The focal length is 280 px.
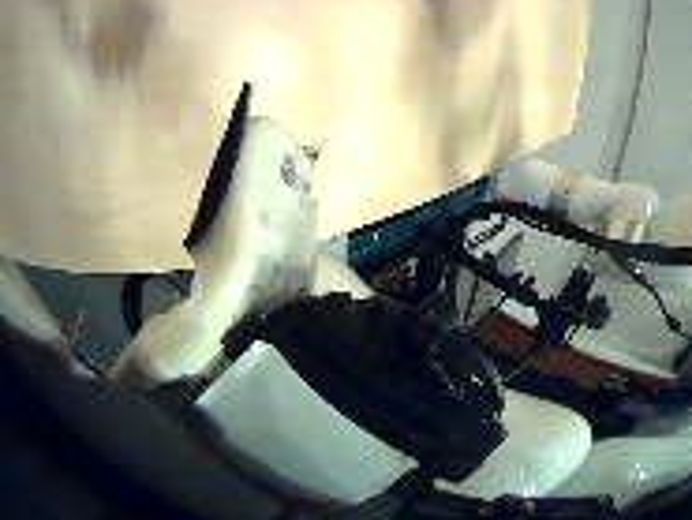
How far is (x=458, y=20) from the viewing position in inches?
7.94

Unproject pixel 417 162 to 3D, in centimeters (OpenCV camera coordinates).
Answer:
(7.7, -10.1, 30.3)

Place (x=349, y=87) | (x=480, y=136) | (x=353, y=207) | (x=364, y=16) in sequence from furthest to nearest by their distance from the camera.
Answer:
(x=480, y=136) > (x=353, y=207) > (x=349, y=87) > (x=364, y=16)

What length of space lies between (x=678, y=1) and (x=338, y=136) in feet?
4.43

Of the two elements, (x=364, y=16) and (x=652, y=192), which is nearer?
(x=364, y=16)

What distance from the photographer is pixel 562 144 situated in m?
0.99

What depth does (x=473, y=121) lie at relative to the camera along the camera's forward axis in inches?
12.46

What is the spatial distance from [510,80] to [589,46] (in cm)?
93.1

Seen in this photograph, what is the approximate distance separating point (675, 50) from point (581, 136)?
554mm

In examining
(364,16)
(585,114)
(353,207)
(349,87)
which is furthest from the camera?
(585,114)

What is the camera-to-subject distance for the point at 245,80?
16.5cm

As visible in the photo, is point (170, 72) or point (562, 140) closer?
point (170, 72)

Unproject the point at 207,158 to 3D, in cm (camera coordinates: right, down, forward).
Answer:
(-9.6, -5.6, 19.1)

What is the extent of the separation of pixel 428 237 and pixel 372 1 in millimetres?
393

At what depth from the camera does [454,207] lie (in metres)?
0.50

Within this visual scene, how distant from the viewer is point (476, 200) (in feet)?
1.75

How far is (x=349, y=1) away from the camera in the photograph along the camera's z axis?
0.489 ft

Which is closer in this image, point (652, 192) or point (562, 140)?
point (652, 192)

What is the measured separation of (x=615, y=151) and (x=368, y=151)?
1.24 meters

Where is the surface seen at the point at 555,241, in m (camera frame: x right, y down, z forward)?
(0.998, 0.034, 1.303)

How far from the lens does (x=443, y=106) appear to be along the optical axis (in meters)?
0.27

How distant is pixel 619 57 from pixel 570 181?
86.1cm

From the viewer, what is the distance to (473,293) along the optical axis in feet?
4.46
